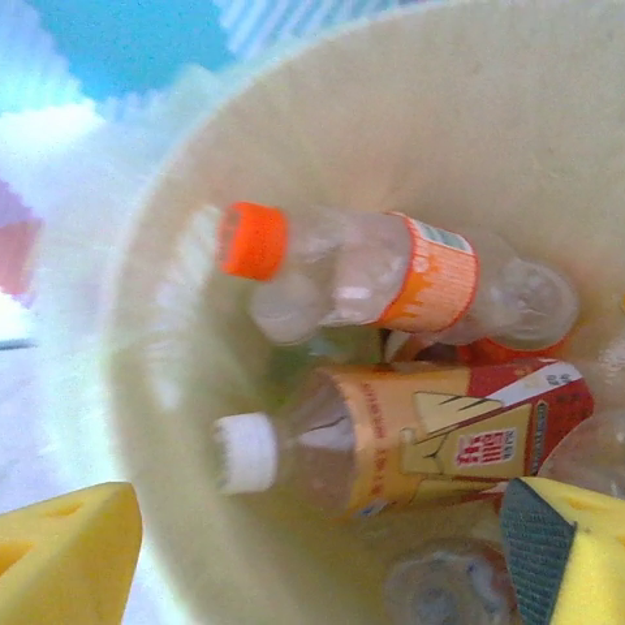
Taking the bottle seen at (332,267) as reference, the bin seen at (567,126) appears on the right side in the photo.
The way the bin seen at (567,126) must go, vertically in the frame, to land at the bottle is down.
